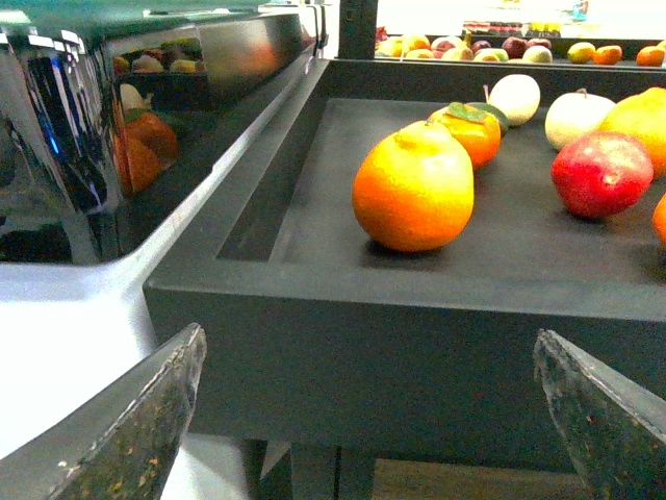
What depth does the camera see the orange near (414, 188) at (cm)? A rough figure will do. 27 cm.
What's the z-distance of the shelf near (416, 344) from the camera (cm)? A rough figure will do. 18 cm.
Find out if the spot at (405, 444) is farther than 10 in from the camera No.
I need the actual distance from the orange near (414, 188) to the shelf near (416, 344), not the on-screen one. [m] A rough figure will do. 0.12 m.
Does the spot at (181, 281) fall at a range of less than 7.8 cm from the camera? No.
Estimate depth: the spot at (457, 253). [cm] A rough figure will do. 31 cm.
